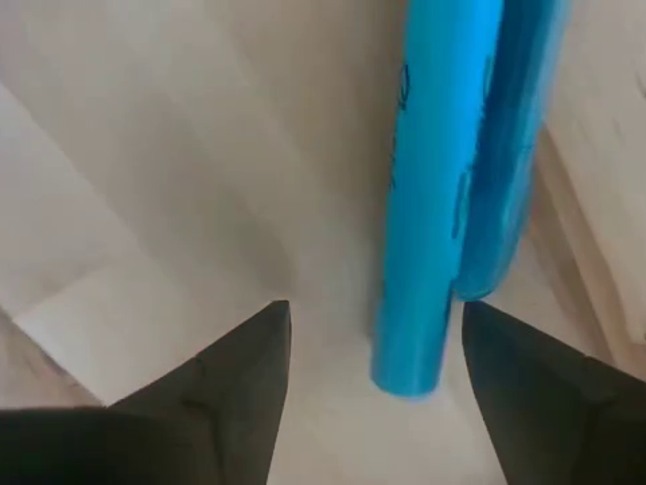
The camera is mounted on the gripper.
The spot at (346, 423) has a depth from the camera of 136 millimeters.
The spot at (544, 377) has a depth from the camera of 71 millimeters.
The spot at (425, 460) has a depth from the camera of 142 millimeters.
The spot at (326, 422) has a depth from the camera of 136 millimeters.
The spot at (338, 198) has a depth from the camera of 105 millimeters.
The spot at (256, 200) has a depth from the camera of 106 millimeters.
